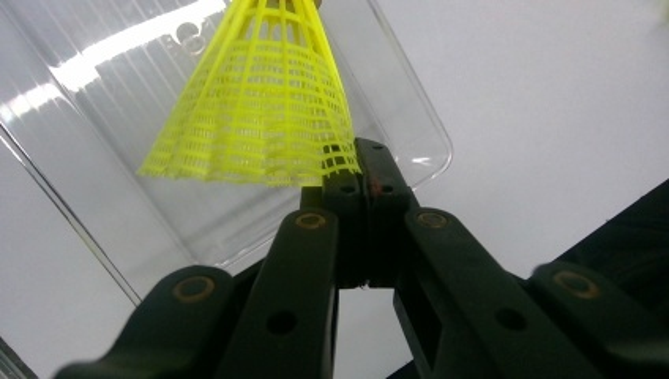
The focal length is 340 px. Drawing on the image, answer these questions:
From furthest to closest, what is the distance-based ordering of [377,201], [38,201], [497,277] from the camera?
[38,201] → [377,201] → [497,277]

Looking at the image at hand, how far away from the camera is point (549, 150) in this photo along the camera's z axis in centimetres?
26.1

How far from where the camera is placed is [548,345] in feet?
0.155

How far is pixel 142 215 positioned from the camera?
21.0 centimetres

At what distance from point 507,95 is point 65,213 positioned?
0.987 ft

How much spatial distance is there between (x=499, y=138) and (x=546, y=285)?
0.215 m

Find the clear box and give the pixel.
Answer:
[101,119]

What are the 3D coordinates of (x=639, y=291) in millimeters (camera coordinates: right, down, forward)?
(300, 100, 334)

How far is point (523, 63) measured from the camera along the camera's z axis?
0.247 m

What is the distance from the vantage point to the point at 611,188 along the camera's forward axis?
277 mm

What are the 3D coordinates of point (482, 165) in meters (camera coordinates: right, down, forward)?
(0.108, -0.018, 0.251)

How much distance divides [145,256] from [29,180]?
77 millimetres

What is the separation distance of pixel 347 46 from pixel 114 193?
0.561 feet

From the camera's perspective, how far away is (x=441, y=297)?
0.200ft

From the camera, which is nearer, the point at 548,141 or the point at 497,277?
the point at 497,277

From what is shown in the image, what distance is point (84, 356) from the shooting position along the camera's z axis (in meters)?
0.215

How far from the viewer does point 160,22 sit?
19.9cm

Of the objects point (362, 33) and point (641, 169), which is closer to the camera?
point (362, 33)
